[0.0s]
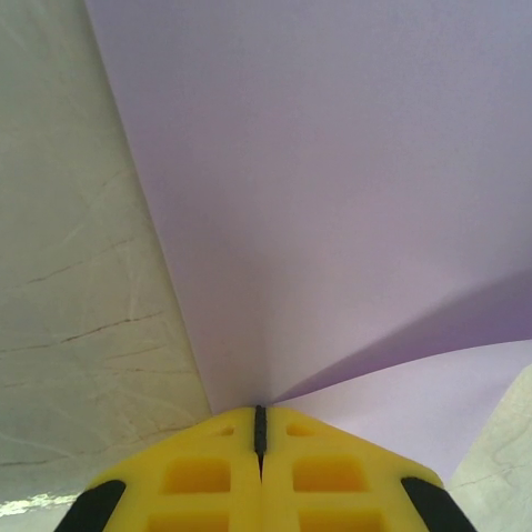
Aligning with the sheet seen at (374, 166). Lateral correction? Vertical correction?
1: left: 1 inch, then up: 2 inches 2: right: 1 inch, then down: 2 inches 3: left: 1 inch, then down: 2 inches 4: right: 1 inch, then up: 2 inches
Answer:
4: right: 1 inch, then up: 2 inches
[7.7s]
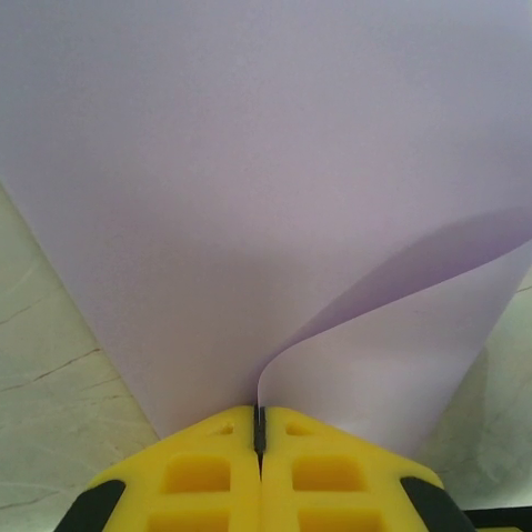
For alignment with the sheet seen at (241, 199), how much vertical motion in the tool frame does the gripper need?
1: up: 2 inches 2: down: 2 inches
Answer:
1: up: 2 inches
